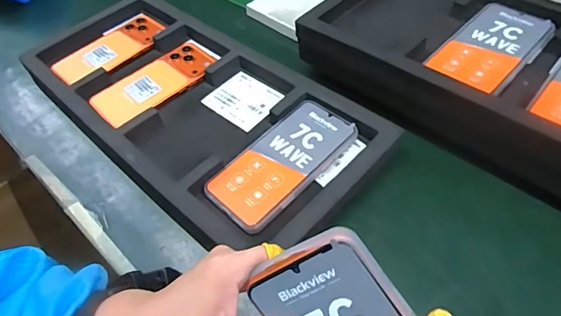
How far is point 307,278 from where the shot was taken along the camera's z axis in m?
0.254

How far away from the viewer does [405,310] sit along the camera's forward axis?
25.8cm

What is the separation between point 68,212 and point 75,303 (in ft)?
0.597

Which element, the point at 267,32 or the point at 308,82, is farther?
the point at 267,32

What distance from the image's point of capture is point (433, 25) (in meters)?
0.499

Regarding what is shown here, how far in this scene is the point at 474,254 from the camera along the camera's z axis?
0.392 metres

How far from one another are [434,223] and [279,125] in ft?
0.616

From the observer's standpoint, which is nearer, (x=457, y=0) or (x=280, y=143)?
(x=280, y=143)

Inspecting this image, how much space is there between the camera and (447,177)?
44.3 cm

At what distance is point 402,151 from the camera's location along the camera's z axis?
0.470m

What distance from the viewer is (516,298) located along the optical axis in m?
0.369

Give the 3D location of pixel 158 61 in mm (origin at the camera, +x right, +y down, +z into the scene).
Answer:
(-168, -133, 567)

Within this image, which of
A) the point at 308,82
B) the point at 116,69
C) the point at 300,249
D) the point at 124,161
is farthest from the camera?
the point at 116,69

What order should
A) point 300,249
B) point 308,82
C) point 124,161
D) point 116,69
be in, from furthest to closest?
point 116,69 > point 308,82 > point 124,161 > point 300,249

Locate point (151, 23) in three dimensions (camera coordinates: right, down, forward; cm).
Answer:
(-19.6, -20.4, 62.1)

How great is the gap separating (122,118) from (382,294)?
37.0cm

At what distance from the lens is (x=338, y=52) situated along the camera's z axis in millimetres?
477

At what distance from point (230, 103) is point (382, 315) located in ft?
1.094

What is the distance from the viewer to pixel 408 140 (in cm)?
47.8

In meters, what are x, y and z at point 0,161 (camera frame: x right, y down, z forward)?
(-0.710, 0.008, 1.043)

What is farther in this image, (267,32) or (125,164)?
(267,32)

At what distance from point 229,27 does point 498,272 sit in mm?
479

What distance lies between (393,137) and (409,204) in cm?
7.0
